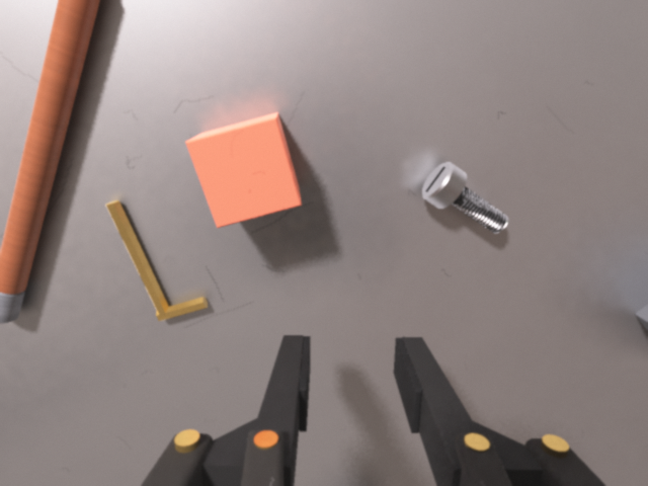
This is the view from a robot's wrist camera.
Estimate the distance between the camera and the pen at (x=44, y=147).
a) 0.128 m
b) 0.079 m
a)
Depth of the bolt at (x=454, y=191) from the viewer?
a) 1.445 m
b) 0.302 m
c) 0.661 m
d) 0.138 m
d)
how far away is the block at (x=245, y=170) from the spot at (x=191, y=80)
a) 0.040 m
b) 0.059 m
a)
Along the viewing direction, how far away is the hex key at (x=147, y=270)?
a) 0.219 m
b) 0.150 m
b)
